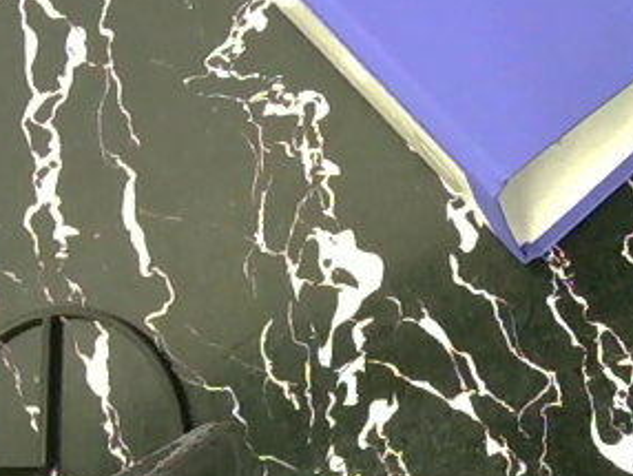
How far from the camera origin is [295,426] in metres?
0.353

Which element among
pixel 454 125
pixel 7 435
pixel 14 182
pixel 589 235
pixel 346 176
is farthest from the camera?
pixel 14 182

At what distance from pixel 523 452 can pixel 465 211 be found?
99 mm

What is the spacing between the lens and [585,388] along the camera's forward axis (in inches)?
11.99

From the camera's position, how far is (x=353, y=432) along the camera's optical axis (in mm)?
341

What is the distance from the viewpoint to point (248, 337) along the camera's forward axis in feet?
1.229

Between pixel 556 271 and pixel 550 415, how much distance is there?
2.17 inches

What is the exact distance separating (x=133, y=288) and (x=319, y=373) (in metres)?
0.102

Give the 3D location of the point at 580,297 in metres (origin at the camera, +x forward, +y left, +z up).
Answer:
(0.315, -0.099, -0.022)

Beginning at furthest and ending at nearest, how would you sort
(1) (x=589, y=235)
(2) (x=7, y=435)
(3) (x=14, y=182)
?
(3) (x=14, y=182) → (2) (x=7, y=435) → (1) (x=589, y=235)

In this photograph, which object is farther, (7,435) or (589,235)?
(7,435)

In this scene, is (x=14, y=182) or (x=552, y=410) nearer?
(x=552, y=410)

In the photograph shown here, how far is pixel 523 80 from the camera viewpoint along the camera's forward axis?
27.1 centimetres

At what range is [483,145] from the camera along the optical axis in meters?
0.266

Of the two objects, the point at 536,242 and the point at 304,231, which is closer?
the point at 536,242

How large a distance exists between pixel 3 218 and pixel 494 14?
274 mm

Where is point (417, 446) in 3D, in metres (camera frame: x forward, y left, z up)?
(0.328, -0.038, -0.080)

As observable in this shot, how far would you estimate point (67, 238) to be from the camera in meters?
0.433

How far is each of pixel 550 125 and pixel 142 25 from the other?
0.250 metres

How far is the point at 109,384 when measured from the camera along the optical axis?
400mm

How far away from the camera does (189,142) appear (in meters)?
0.417

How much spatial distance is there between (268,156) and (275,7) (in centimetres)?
7.2

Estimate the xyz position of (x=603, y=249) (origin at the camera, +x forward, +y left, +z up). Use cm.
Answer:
(31.6, -10.8, -0.3)
